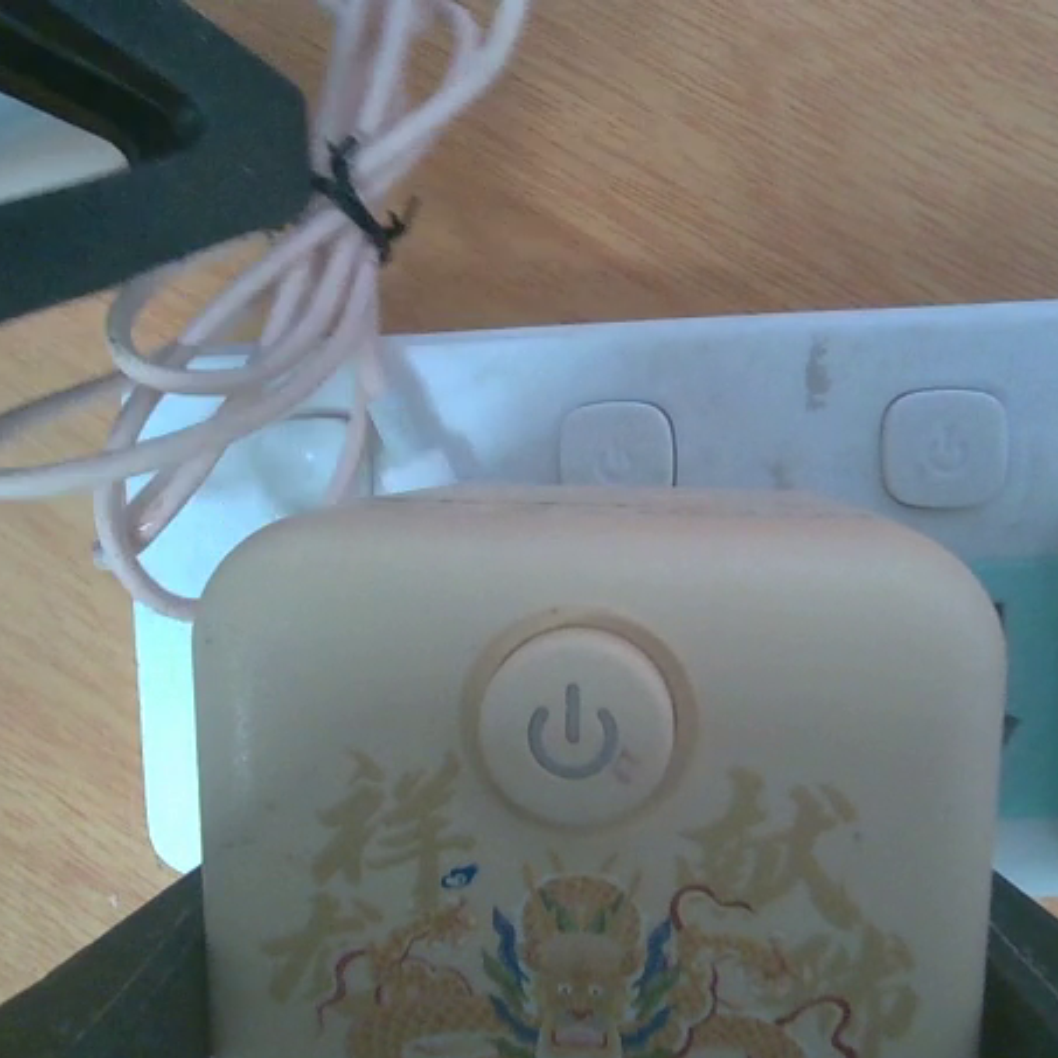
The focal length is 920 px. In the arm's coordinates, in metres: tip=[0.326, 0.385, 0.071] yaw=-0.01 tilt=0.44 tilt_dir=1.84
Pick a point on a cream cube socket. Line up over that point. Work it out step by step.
Cream cube socket: pixel (599, 795)
Spot straight below the gripper: (596, 879)
Error right in the image: about 0.004 m
Error up in the image: about 0.018 m
Image right, in the arm's axes = (cos(yaw), sin(yaw)) = (cos(-0.01), sin(-0.01)) = (1.000, -0.010)
Image up, in the arm's axes = (-sin(yaw), cos(yaw)) = (0.010, 1.000)
Move = error right * image right + error up * image up = 0.004 * (1.000, -0.010) + 0.018 * (0.010, 1.000) = (0.004, 0.018) m
New position = tip + move = (0.326, 0.385) + (0.004, 0.018) = (0.330, 0.403) m
Distance to move = sqrt(0.004^2 + 0.018^2) = 0.018 m
Lined up before moving (within 0.02 m)? 0.018 < 0.02, so yes
